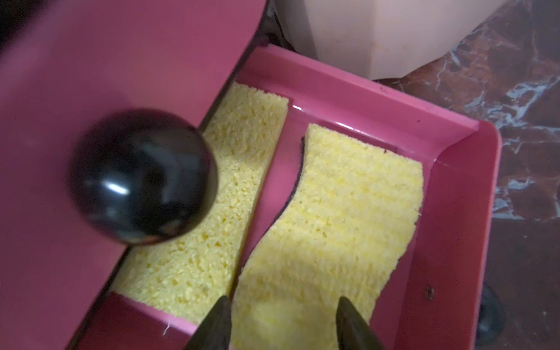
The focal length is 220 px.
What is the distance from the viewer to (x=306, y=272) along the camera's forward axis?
0.10 metres

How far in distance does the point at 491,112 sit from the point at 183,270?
22.3 cm

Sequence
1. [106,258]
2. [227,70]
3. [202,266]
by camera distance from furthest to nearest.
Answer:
[202,266], [227,70], [106,258]

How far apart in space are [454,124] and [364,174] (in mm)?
55

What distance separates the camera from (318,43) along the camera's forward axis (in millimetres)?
142

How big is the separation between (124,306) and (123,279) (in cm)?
2.3

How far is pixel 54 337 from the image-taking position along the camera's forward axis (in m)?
0.06

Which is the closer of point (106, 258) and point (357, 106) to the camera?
point (106, 258)

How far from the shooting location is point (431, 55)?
0.15 m

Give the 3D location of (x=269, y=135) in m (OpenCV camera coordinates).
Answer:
(-0.006, -0.021, 0.125)

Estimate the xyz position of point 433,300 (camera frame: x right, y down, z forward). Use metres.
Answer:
(0.075, 0.057, 0.103)

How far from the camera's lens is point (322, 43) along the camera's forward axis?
14.0cm

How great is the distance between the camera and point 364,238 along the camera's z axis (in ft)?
0.34

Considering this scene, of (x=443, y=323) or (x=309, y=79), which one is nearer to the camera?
(x=443, y=323)

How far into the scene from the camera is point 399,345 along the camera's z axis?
11.3cm

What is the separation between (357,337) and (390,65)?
14.7 cm

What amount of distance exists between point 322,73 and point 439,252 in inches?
4.20

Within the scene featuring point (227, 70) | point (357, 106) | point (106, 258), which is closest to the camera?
point (106, 258)

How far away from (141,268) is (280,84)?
4.74 inches

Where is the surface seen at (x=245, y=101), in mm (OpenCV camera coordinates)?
(-20, -39, 127)

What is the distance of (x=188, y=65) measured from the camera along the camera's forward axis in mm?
66

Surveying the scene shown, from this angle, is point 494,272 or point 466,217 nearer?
point 466,217

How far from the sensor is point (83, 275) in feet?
0.20
